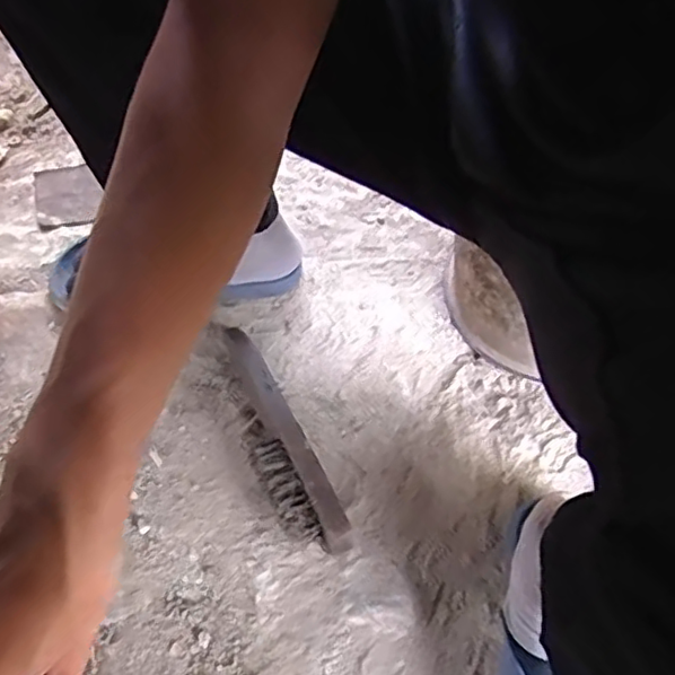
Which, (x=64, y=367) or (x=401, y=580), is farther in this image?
(x=401, y=580)

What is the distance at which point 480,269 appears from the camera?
0.60 m

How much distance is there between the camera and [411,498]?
2.027ft

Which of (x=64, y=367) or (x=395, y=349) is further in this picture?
(x=395, y=349)

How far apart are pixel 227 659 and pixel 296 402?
0.23 meters

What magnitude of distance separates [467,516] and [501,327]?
17.4 cm

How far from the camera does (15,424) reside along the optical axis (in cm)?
66.4

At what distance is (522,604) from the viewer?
495mm

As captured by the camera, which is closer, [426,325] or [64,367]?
[64,367]

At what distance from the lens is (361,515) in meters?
0.61

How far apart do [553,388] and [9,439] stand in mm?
530

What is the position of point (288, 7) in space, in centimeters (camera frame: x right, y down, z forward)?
(-2.2, -14.5, 29.8)

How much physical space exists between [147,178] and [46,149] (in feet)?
2.06

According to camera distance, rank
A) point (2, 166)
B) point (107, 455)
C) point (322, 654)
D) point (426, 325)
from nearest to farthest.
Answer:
1. point (107, 455)
2. point (322, 654)
3. point (426, 325)
4. point (2, 166)

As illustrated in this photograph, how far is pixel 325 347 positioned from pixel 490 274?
0.19 m

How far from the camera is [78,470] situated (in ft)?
0.93

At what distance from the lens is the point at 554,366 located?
0.37 m

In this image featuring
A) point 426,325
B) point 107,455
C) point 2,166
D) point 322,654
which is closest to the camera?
point 107,455

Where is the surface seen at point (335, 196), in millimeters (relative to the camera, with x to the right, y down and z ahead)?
(-2, -163, 787)

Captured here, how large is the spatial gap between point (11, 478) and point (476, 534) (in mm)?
425

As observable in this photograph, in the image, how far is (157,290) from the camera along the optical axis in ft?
0.99

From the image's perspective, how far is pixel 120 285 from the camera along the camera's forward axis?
29.7cm

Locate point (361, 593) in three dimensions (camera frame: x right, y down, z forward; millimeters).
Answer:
(21, 218, 578)
